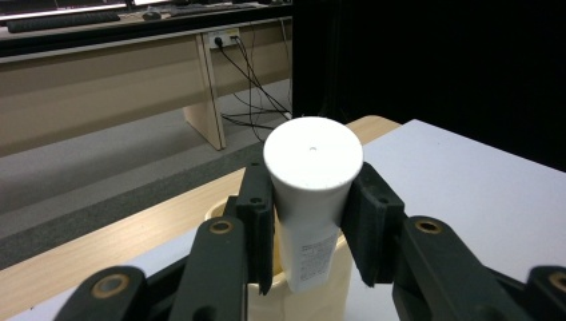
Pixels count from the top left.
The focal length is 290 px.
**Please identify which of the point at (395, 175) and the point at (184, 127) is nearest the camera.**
point at (395, 175)

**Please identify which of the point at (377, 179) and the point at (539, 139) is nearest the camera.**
point at (377, 179)

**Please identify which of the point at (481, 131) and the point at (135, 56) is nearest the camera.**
point at (481, 131)

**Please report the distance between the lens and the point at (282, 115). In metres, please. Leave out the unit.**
2.132

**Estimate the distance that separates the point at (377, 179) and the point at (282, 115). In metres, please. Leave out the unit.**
2.073

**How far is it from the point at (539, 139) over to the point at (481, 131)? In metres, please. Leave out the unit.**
0.155

